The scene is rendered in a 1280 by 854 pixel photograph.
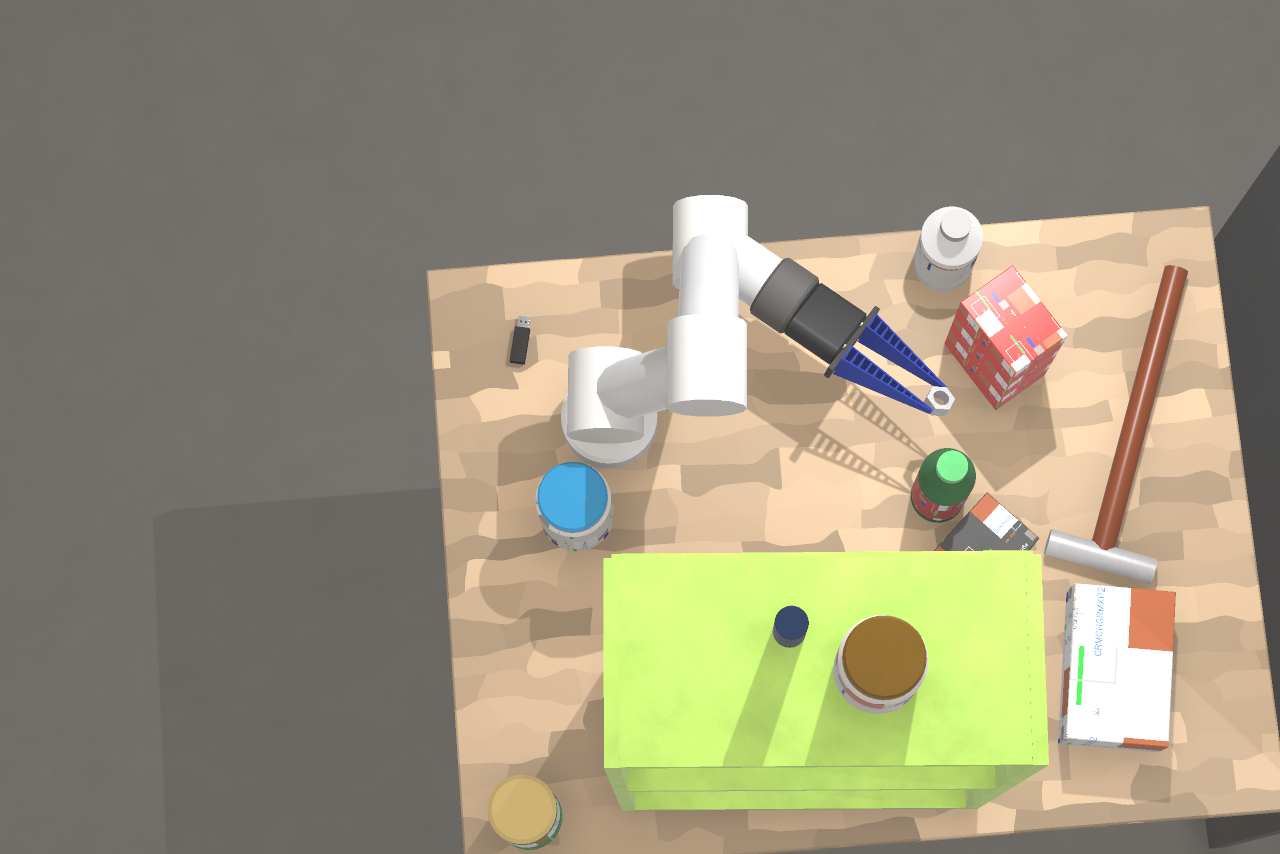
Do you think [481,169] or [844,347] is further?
[481,169]

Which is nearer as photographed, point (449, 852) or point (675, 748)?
point (675, 748)

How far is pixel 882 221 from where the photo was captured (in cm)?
337.4

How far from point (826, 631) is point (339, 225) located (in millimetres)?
1464

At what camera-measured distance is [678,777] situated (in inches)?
91.95

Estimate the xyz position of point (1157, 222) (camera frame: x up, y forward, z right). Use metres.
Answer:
(0.214, 2.719, 0.542)

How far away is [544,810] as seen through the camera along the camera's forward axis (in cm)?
248.3

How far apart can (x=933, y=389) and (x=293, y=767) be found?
1091 millimetres

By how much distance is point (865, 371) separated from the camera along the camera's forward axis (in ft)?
8.379

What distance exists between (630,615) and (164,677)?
1.316m

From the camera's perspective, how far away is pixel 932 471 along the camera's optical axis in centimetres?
253.1

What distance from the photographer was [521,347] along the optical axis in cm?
269.4

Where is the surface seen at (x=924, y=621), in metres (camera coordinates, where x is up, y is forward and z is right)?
(-0.157, 2.098, 0.230)

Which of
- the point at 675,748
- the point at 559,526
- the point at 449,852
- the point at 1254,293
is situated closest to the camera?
the point at 675,748

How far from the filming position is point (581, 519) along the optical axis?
2551 millimetres

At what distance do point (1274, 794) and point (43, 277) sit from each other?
1710mm

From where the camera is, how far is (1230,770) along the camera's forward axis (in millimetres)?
2598
